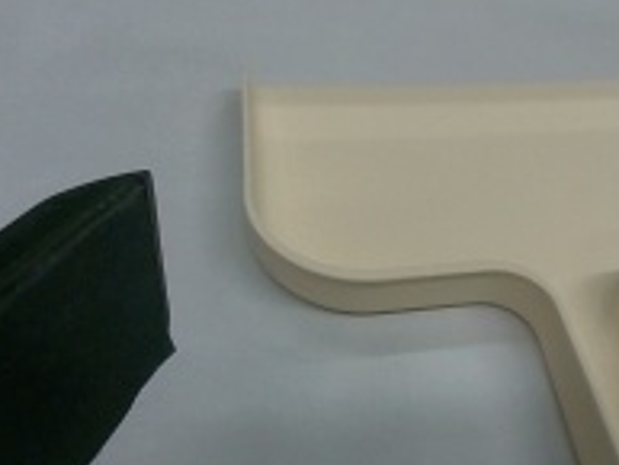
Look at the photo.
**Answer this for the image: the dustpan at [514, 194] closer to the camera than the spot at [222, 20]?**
Yes

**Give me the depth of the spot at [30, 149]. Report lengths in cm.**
~23.9 cm

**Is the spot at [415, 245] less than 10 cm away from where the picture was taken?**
No

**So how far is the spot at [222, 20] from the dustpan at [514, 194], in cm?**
~14.3 cm

